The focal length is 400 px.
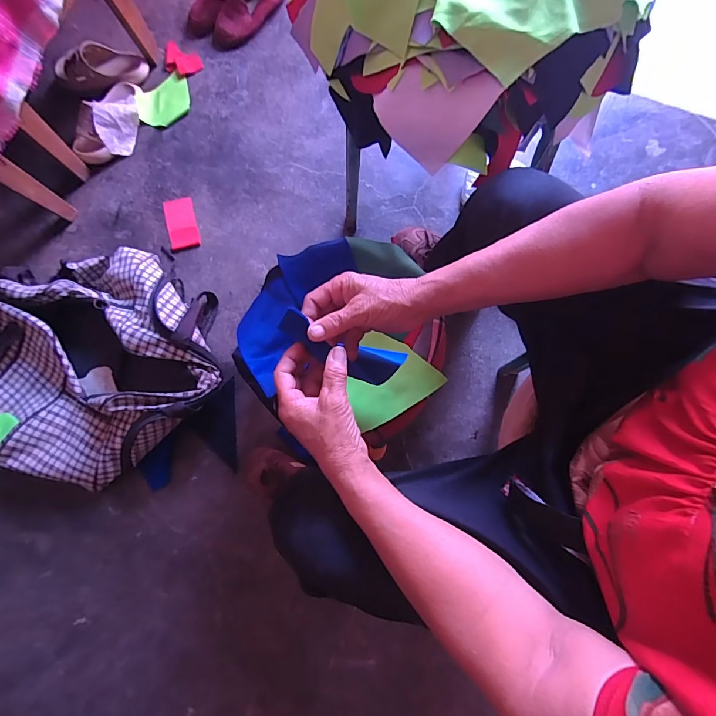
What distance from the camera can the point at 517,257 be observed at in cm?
35.7

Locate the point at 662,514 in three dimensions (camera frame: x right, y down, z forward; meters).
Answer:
(0.195, 0.100, 0.257)

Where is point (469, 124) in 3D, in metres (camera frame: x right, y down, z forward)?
(0.119, -0.251, 0.430)

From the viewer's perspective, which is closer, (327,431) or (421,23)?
(327,431)

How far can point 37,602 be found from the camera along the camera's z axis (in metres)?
0.742

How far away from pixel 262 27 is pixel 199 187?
0.466 m

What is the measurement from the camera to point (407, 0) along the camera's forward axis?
0.409 m

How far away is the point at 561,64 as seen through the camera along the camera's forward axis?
16.35 inches

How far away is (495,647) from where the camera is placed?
10.72 inches

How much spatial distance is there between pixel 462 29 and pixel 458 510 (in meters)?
0.457

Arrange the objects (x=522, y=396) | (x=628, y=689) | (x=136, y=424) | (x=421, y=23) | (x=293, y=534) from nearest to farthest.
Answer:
(x=628, y=689), (x=293, y=534), (x=421, y=23), (x=522, y=396), (x=136, y=424)

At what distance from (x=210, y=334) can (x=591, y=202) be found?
2.383ft

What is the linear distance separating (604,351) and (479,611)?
272mm

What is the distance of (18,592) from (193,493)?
354 millimetres

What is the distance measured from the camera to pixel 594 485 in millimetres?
329

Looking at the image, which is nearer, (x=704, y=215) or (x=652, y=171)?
(x=704, y=215)

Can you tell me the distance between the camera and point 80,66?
37.02 inches

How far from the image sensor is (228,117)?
0.964 meters

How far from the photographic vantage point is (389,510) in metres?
0.326

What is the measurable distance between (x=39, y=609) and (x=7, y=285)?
0.610 metres

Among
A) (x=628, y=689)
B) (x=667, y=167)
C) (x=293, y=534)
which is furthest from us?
(x=667, y=167)

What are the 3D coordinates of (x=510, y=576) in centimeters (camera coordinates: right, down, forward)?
(12.0, 17.1, 31.4)

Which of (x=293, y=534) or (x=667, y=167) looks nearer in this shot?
(x=293, y=534)
